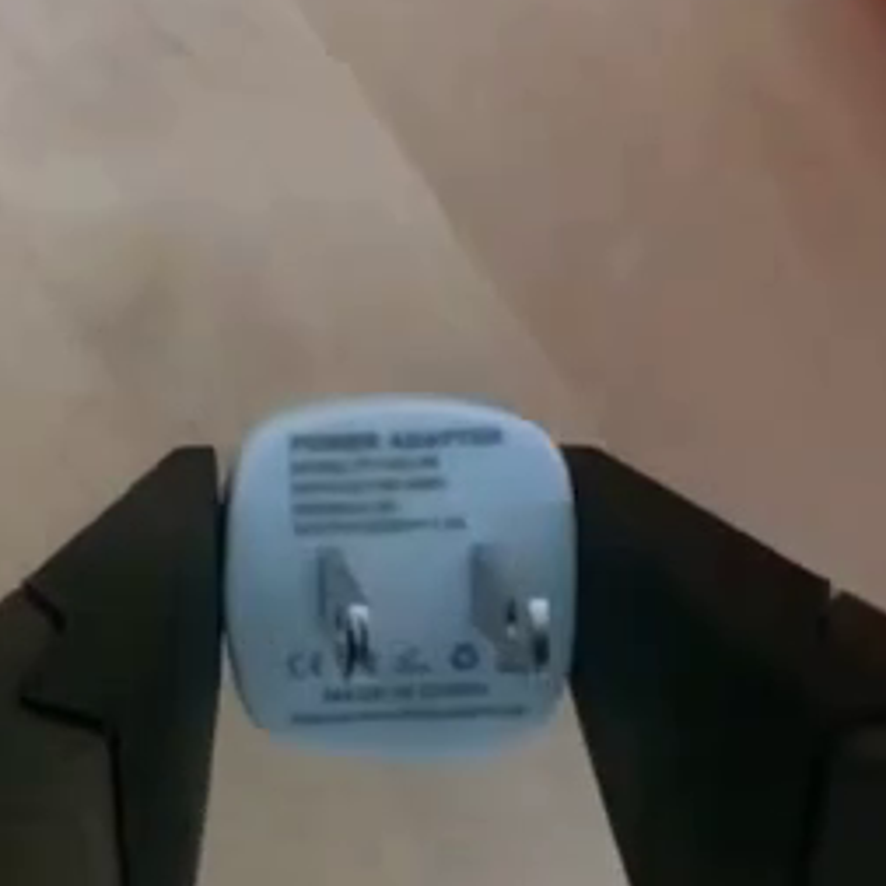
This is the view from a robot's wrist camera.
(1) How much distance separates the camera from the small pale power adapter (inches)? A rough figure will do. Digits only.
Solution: 3
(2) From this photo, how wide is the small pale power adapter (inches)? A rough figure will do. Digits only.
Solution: 1
